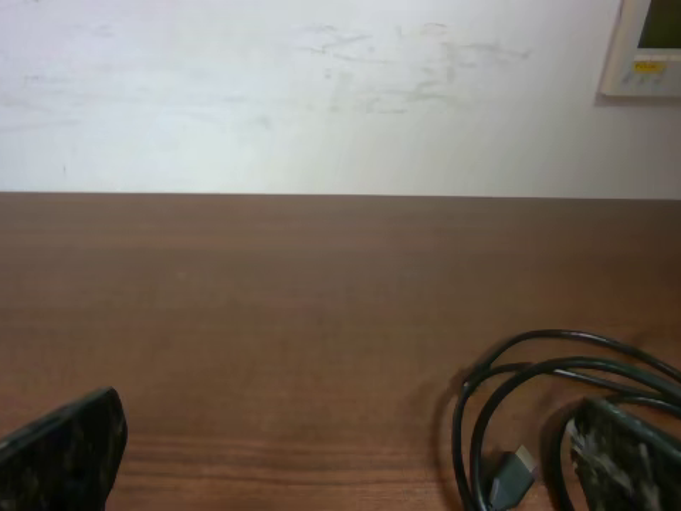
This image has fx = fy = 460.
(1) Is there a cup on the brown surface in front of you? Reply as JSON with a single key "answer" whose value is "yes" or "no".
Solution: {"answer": "no"}
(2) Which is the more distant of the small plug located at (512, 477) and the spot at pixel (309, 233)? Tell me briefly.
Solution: The spot at pixel (309, 233) is the farther one.
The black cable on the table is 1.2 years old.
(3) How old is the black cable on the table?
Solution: 1.2 years
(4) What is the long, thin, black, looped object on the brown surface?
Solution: a cable
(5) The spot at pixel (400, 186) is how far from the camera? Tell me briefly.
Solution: About 62.4cm.
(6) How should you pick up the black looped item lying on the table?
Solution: Grip it gently and lift it slowly, without yanking or sharply bending it near the connector.
